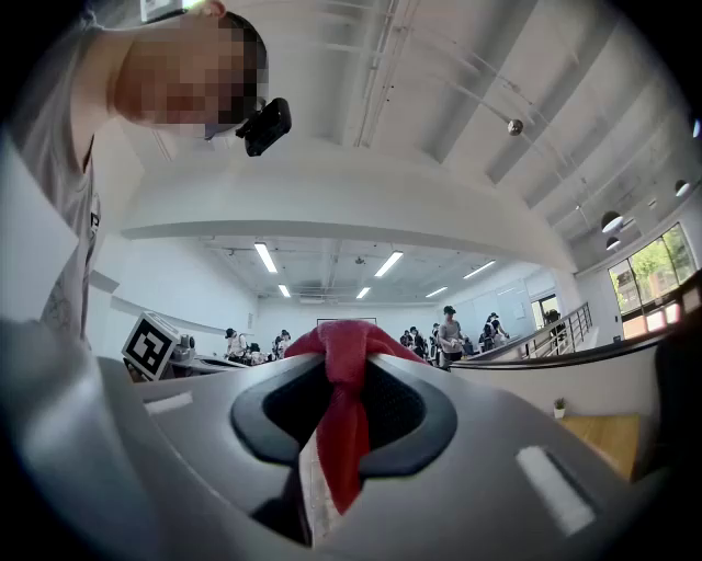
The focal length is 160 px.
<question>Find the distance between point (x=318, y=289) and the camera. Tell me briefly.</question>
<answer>Looking through the camera, point (x=318, y=289) is about 5.83 meters away.</answer>
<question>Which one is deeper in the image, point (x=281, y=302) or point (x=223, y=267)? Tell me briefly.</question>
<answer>Of point (x=223, y=267) and point (x=281, y=302), the one sitting further away is point (x=281, y=302).</answer>
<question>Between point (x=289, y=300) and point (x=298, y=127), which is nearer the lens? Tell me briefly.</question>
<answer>In the depth comparison of point (x=298, y=127) and point (x=289, y=300), the closer one is point (x=298, y=127).</answer>
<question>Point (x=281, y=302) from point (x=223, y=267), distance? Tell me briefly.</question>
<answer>The 3D distance between point (x=281, y=302) and point (x=223, y=267) comes to 2.50 meters.</answer>
